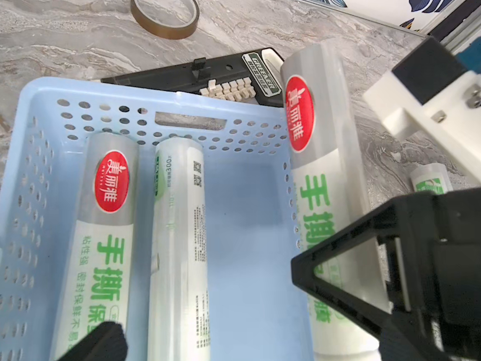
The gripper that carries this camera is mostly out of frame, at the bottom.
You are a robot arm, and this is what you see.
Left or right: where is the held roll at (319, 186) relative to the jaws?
right
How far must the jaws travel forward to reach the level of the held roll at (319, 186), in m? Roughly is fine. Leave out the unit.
0.10
